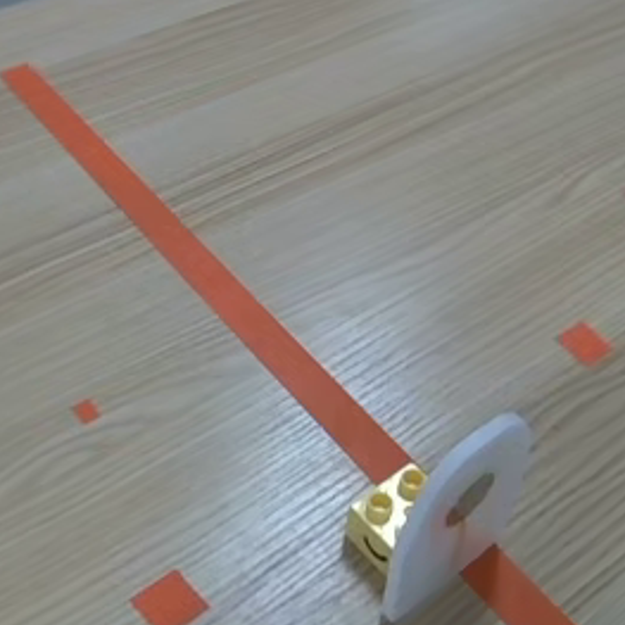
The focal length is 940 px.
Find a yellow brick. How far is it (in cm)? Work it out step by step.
Location: (371, 526)
Edge pixels: (361, 553), (397, 473)
Size in the image = sqrt((397 - 361)^2 + (553 - 473)^2) = 88 px
Physical size: about 3.1 cm
Distance = focal length * physical size / size in the image = 940 * 3.1 / 88 = 33.1 cm
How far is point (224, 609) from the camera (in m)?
0.317
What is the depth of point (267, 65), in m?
0.519
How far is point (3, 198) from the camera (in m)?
0.441
